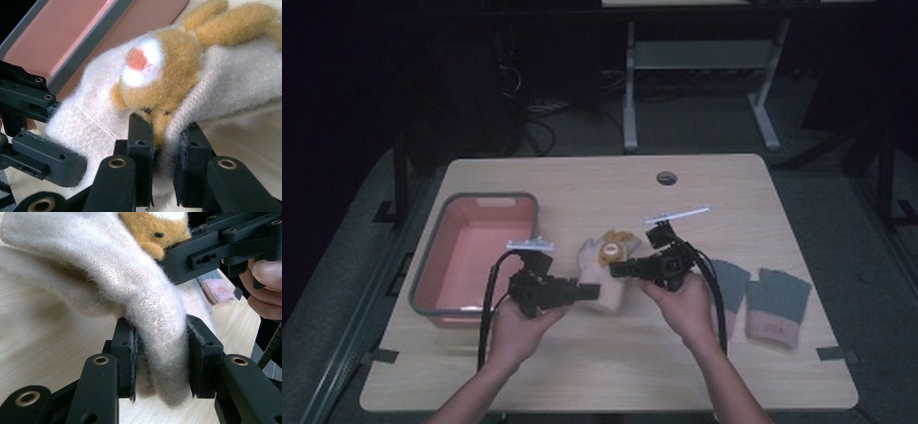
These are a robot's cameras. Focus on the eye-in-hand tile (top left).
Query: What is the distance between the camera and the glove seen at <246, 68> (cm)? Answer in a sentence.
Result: Seen from the camera, the glove seen at <246, 68> lies at a depth of 9.2 cm.
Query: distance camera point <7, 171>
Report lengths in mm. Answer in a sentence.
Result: Relative to the camera, point <7, 171> sits at a depth of 349 mm.
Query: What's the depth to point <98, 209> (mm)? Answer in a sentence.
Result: In this image, the depth of point <98, 209> is roughly 47 mm.
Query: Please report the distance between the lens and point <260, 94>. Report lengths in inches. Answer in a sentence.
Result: The estimated depth of point <260, 94> from the camera is 3.6 in.
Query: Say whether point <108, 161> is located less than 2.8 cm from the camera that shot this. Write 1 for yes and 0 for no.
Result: 0
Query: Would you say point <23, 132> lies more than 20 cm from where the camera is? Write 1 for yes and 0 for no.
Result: 0
